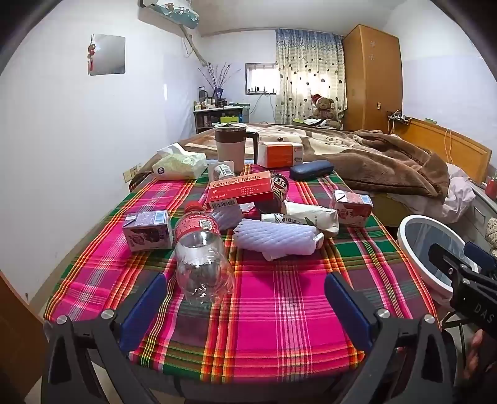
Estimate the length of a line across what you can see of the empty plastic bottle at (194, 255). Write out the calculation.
Real size ≈ 5.5 cm
Opposite edges: (176, 262), (224, 246)
Size in pixels = √((224 - 176)² + (262 - 246)²) = 51 px
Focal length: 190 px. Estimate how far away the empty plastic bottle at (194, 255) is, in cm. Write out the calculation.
Depth = focal length · real size / size in pixels = 190 · 5.5 / 51 = 20.5 cm
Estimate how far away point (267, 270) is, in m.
0.235
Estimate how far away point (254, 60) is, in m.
2.092
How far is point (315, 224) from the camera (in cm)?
24.5
